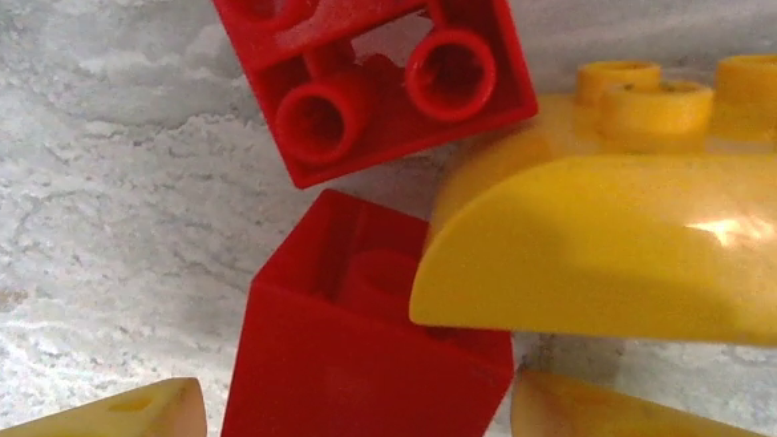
Q1. If the gripper were directly over the flat red lego at pixel (x=352, y=19) but should be over the curved yellow lego at pixel (x=591, y=246), which way should it shift to correct the error, right or left? Return JSON.
A1. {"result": "right"}

Q2. Should I advise someone starting from the curved yellow lego at pixel (x=591, y=246) to search to the right in the image for the red cube lego at pixel (x=352, y=339)? Return JSON.
A2. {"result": "no"}

Q3. A curtain is lowered over the photo from its top edge. Which of the flat red lego at pixel (x=352, y=19) or the red cube lego at pixel (x=352, y=339) gets covered first? Return JSON.
A3. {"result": "the flat red lego"}

